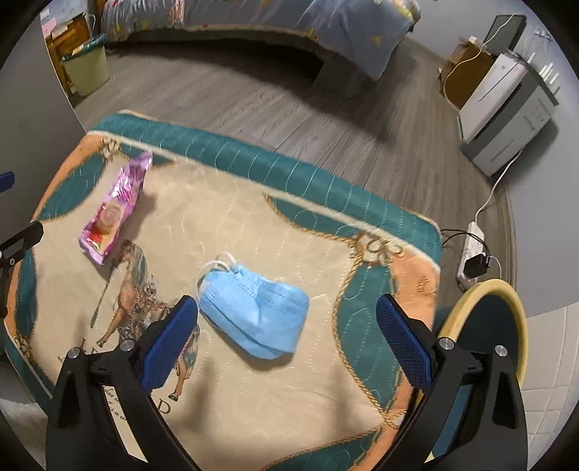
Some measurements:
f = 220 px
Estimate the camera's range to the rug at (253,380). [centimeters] Estimated at 14.9 cm.
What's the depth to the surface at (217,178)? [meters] 0.202 m from the camera.
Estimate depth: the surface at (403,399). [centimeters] Roughly 14.2 cm from the viewpoint.
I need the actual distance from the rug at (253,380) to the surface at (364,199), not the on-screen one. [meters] Approximately 0.186 m.
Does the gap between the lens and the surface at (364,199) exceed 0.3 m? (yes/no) no
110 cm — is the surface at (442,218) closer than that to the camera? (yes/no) yes
